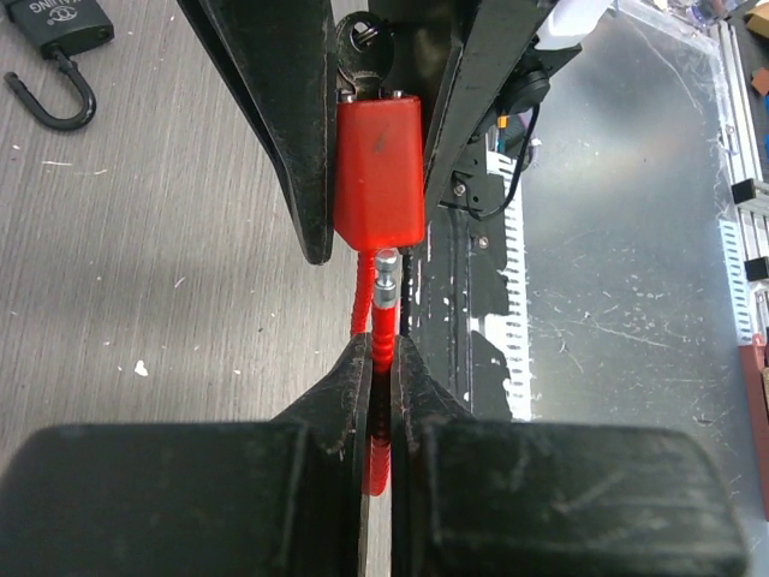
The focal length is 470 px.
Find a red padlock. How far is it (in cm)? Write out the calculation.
Pixel: (380, 197)
Edge pixels: (379, 99), (379, 249)
Size in pixels = 249 - 99 = 150 px
Physical size ≈ 3.0 cm
Distance = focal length × physical size / size in pixels = 470 × 3.0 / 150 = 9.4 cm
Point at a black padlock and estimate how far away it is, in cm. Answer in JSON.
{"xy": [65, 29], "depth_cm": 31.9}
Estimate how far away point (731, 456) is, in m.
0.532
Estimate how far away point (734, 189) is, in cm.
65.7
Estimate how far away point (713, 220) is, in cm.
62.4
